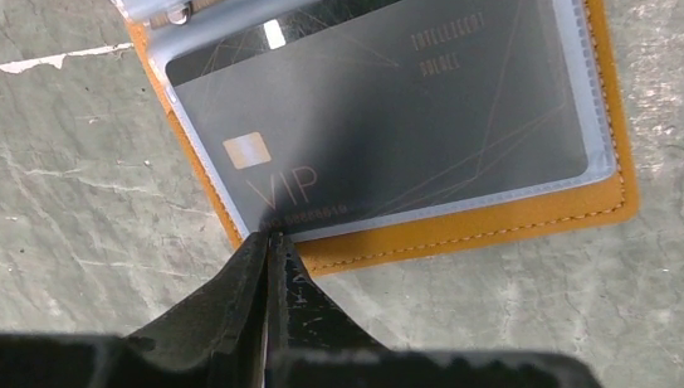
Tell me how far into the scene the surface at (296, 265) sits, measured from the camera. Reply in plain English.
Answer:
The surface at (296, 265) sits about 11.5 cm away.
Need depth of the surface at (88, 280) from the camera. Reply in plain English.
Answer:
About 17.9 cm.
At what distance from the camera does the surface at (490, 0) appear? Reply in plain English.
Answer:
I'd estimate 10.7 cm.
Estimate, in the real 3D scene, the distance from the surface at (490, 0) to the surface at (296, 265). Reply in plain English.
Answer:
That's roughly 6.6 cm.
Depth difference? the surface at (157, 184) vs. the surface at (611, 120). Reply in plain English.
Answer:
The surface at (157, 184) is 3.4 cm farther back.
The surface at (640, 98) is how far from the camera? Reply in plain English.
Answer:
The camera is 12.5 cm from the surface at (640, 98).
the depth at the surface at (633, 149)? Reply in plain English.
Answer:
I'd estimate 13.0 cm.
